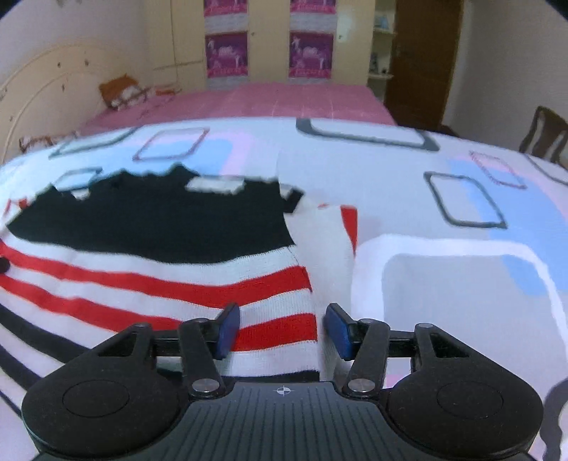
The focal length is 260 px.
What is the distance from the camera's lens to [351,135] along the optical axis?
1.334ft

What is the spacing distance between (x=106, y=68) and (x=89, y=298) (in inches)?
82.88

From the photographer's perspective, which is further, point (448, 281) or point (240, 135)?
point (240, 135)

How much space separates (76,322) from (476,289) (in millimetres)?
339

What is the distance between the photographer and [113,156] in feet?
1.219

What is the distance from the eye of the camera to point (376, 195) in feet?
0.940

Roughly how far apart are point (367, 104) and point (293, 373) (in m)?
1.568

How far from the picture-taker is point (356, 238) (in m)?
0.232

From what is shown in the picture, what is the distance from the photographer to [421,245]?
0.766 feet

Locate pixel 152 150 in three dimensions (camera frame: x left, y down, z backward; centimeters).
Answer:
(21.5, -15.6, -37.3)

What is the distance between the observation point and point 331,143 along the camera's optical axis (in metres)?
0.379

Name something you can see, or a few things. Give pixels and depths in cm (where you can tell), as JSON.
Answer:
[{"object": "pale wardrobe", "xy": [177, 43], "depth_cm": 176.2}, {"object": "brown door", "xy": [422, 60], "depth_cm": 207.3}, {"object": "small sweater", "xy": [153, 227], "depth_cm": 22.9}, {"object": "brown chair", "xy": [543, 134]}, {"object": "white sheet", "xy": [443, 283], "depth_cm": 20.3}, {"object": "big bed", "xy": [248, 103], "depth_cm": 128.3}]

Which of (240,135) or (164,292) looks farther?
(240,135)

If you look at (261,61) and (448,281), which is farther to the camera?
(261,61)

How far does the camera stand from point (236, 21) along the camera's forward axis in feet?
5.460

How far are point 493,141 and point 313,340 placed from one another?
9.082ft

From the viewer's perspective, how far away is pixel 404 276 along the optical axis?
0.209 meters

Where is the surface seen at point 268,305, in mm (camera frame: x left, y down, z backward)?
(11, 38, -169)
